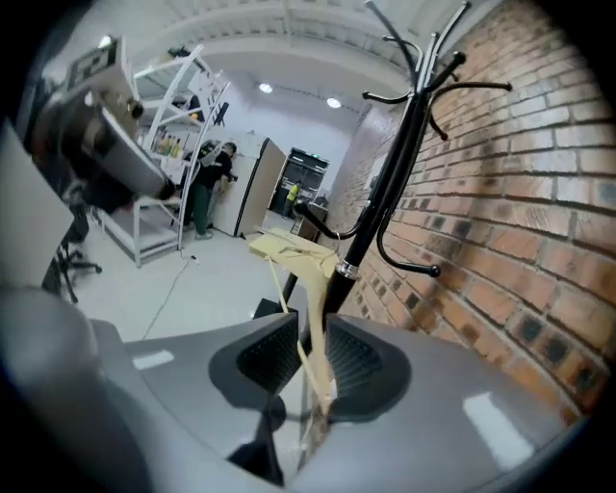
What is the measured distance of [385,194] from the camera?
224 millimetres

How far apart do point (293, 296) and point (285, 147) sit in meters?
4.952

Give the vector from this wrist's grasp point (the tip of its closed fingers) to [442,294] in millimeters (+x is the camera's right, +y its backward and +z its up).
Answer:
(323, -161, -68)

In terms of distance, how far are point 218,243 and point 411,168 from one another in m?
2.441

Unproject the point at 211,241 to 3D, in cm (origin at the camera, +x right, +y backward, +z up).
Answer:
(-152.2, -200.3, 3.4)

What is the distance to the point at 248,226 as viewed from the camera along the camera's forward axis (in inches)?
110.41

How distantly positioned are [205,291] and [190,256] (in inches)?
23.99

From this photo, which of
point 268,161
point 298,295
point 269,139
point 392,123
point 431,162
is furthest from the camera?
point 268,161

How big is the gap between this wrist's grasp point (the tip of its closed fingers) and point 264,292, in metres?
1.631

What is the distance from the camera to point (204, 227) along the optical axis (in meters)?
1.911

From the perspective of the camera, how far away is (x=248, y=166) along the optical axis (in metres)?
2.083

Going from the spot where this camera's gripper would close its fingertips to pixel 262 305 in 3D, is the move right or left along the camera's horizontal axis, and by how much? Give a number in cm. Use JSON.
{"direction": "left", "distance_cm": 46.5}

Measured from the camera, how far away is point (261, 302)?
137.4cm

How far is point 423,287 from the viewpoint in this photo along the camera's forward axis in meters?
0.334

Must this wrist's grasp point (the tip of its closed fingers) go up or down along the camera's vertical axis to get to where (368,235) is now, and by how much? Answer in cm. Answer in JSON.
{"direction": "up", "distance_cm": 6.7}

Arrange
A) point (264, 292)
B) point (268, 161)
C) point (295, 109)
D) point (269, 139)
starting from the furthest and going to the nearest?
point (295, 109) > point (268, 161) > point (269, 139) > point (264, 292)

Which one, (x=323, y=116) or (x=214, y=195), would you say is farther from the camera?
(x=323, y=116)

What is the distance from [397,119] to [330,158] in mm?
4189

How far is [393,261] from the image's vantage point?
0.758 feet

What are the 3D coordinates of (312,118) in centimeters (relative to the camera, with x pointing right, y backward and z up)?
(8.2, -429.9, 445.9)

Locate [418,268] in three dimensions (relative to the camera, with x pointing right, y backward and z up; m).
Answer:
(0.175, -0.204, -0.040)

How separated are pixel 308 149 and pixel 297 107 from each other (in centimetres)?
177.1

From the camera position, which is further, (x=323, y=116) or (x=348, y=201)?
(x=323, y=116)

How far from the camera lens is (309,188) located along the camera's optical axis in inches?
192.57

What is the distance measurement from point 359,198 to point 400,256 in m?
0.934

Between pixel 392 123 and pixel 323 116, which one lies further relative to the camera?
pixel 323 116

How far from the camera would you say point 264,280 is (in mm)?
1761
